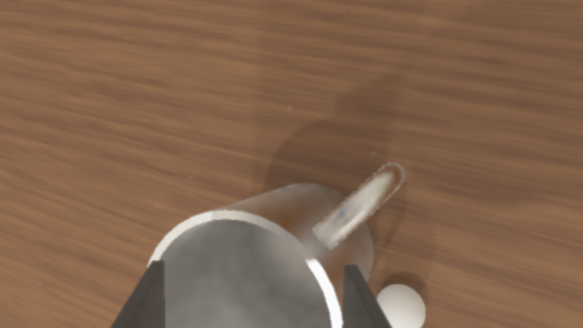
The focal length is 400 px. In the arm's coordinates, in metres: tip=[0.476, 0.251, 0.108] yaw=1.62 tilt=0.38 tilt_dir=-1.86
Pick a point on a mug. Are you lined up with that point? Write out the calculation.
Mug: at (265, 301)
Spot straight below the gripper: (330, 224)
Offset right in the picture ≈ -0.034 m
Offset up in the picture ≈ -0.044 m
Picture right, in the arm's axes = (cos(yaw), sin(yaw)) = (cos(1.62), sin(1.62)) = (-0.049, 0.999)
Picture up, in the arm's axes = (-sin(yaw), cos(yaw)) = (-0.999, -0.049)
Move = offset right · picture right + offset up · picture up = -0.034 · (-0.049, 0.999) + (-0.044) · (-0.999, -0.049) = (0.046, -0.032) m
New position = tip + move = (0.476, 0.251) + (0.046, -0.032) = (0.522, 0.219) m
Distance to move = √(0.046² + (-0.032)²) = 0.056 m
Lined up (within 0.02 m)? 0.056 ≥ 0.02, so no
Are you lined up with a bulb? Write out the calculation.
Bulb: at (403, 309)
Spot straight below the gripper: (330, 224)
Offset right in the picture ≈ 0.039 m
Offset up in the picture ≈ -0.034 m
Picture right, in the arm's axes = (cos(yaw), sin(yaw)) = (cos(1.62), sin(1.62)) = (-0.049, 0.999)
Picture up, in the arm's axes = (-sin(yaw), cos(yaw)) = (-0.999, -0.049)
Move = offset right · picture right + offset up · picture up = 0.039 · (-0.049, 0.999) + (-0.034) · (-0.999, -0.049) = (0.032, 0.041) m
New position = tip + move = (0.476, 0.251) + (0.032, 0.041) = (0.508, 0.292) m
Distance to move = √(0.032² + 0.041²) = 0.052 m
Lined up (within 0.02 m)? 0.052 ≥ 0.02, so no
